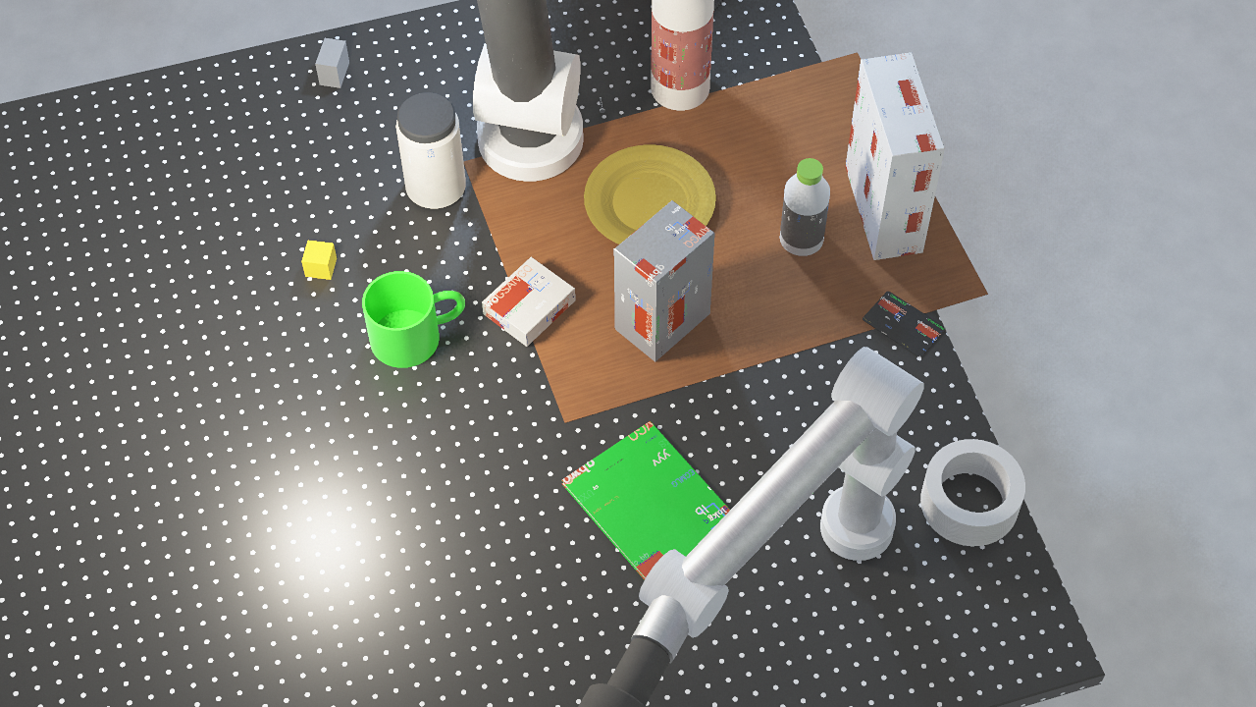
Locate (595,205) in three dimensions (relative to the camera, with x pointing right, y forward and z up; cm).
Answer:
(-4.1, 247.9, 18.2)

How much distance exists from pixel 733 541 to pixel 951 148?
171.3 cm

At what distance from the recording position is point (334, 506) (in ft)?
7.452

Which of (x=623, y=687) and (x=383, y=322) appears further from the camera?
(x=383, y=322)

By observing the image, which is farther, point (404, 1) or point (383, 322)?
point (404, 1)

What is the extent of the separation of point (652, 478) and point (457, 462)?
22.4cm

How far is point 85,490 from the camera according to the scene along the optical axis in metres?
2.283

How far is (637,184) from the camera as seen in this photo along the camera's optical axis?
98.72 inches

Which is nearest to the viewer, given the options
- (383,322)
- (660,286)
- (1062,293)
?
(660,286)

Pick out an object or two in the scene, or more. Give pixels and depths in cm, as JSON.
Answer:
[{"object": "card", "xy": [904, 323], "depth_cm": 239.9}, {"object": "box", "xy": [529, 301], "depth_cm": 238.5}]

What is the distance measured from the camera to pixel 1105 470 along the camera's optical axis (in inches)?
126.17

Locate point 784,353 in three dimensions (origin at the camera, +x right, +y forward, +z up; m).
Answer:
(0.185, 2.378, 0.001)

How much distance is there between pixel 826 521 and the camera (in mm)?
2221

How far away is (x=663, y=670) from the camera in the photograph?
198.6 cm

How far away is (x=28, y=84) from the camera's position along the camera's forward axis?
143.11 inches

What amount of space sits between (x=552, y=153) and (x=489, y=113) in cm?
10.4

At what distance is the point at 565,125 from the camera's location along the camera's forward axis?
2.457m

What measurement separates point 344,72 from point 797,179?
63.6 centimetres
